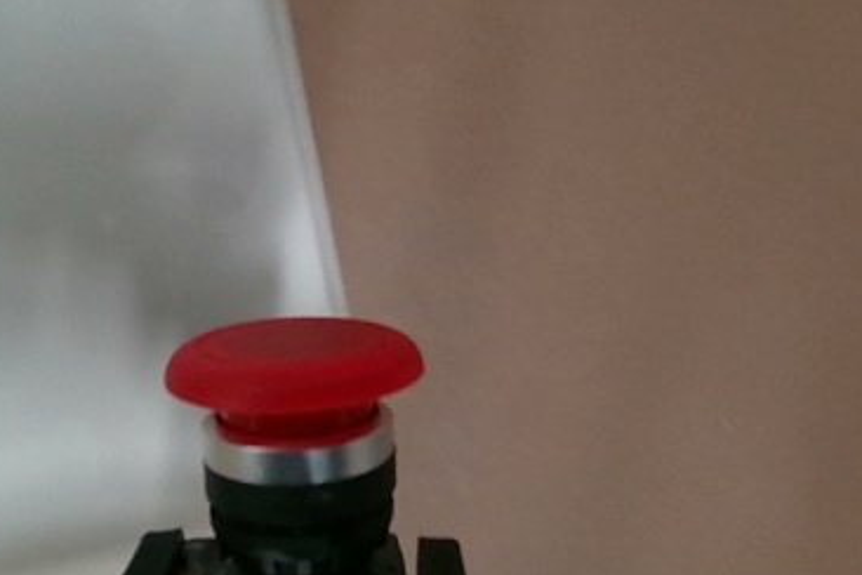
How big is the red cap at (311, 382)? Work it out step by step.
Real size ≈ 3.8 cm
Edges: (166, 382), (410, 382)
Size in pixels = 410 − 166 = 244 px
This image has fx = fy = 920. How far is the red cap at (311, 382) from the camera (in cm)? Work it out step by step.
Depth = focal length × real size ÷ size in pixels = 920 × 3.8 ÷ 244 = 14.3 cm
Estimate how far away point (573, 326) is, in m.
0.299
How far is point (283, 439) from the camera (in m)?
0.139
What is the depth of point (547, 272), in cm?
29.4
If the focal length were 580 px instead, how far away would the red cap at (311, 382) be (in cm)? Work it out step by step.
Depth = focal length × real size ÷ size in pixels = 580 × 3.8 ÷ 244 = 9.0 cm
